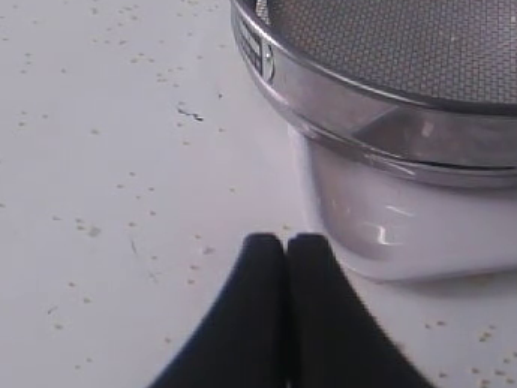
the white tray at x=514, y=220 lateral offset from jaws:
89 millimetres to the right
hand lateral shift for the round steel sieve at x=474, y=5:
93 millimetres to the right
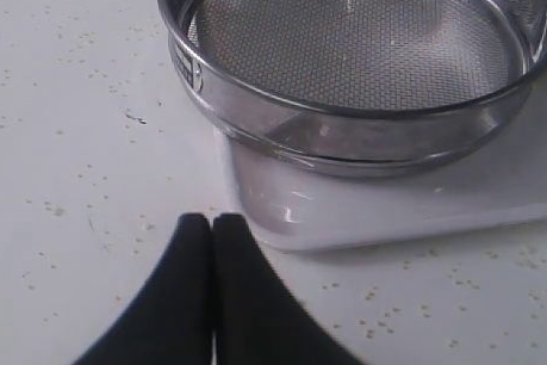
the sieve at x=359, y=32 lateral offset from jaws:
92 millimetres to the right
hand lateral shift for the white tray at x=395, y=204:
89 millimetres to the right
